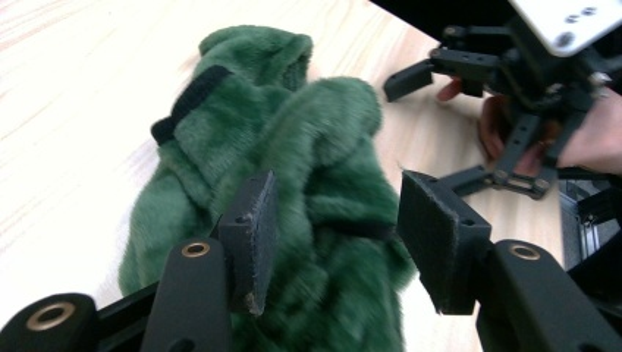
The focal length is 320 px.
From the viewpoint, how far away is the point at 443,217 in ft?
0.255

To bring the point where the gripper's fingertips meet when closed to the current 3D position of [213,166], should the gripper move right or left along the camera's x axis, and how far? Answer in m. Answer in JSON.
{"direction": "left", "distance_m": 0.054}

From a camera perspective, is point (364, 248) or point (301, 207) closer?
point (301, 207)

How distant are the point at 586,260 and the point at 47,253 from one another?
1.791ft

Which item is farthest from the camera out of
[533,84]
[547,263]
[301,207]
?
[533,84]

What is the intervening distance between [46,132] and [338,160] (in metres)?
0.164

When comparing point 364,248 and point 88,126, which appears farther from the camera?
point 88,126

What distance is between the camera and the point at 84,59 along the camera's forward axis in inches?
8.11

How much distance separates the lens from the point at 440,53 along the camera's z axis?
0.811 feet

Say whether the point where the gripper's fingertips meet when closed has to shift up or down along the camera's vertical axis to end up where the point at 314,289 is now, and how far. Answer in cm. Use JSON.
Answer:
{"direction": "down", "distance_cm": 3.6}

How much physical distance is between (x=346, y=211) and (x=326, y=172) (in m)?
0.020

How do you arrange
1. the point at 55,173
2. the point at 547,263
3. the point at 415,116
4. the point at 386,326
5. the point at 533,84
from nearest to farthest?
the point at 547,263 < the point at 386,326 < the point at 55,173 < the point at 533,84 < the point at 415,116

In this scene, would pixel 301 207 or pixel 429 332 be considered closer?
pixel 301 207

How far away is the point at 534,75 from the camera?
0.652 feet

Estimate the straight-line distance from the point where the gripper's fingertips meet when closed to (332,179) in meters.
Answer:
0.027

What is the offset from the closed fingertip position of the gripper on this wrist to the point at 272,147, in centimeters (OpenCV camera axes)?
(-2.6, -1.9, 1.7)

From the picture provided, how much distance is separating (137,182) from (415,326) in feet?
0.585

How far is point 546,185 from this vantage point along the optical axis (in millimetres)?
191

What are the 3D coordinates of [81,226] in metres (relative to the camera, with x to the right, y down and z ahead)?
(-0.114, 0.025, 0.157)

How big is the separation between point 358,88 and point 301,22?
0.183 m

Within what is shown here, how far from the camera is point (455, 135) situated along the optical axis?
280 mm

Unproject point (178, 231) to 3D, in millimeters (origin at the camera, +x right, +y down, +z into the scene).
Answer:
(-57, 23, 136)

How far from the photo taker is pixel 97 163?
175 millimetres

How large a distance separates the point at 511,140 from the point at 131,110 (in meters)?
0.243

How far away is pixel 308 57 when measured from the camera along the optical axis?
0.729ft

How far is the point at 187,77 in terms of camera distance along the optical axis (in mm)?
224

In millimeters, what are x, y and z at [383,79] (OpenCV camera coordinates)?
(66, -88, 289)
